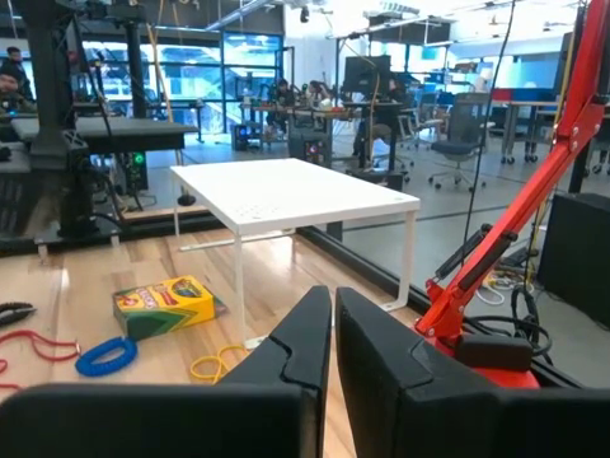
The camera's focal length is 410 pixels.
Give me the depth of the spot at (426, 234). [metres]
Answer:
It's roughly 2.886 metres from the lens.
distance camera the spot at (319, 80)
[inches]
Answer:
About 161.4 inches.
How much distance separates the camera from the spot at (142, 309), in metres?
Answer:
Its depth is about 0.438 metres.
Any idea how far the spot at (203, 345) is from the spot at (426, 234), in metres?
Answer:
Around 2.638 metres.
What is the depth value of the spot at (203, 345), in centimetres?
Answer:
42.7 centimetres or so.
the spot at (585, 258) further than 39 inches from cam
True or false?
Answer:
True.
